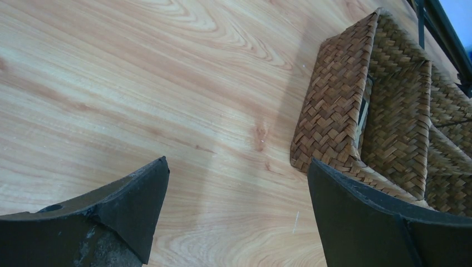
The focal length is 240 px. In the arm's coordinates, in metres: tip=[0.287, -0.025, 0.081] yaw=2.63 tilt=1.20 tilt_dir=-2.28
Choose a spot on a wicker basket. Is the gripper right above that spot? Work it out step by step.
Wicker basket: pixel (372, 144)
Spot straight below the gripper: (200, 174)
Error right in the picture ≈ 0.218 m
Error up in the picture ≈ 0.049 m
Picture right, in the arm's axes = (cos(yaw), sin(yaw)) = (cos(2.63), sin(2.63)) = (-0.872, 0.490)
Picture up, in the arm's axes = (-sin(yaw), cos(yaw)) = (-0.490, -0.872)
Move = error right × picture right + error up × picture up = 0.218 × (-0.872, 0.490) + 0.049 × (-0.490, -0.872) = (-0.214, 0.064) m
Goal = tip + move = (0.287, -0.025) + (-0.214, 0.064) = (0.073, 0.039) m
Length of the move = √((-0.214)² + 0.064²) = 0.223 m
Lined up (within 0.02 m)? 0.223 ≥ 0.02, so no
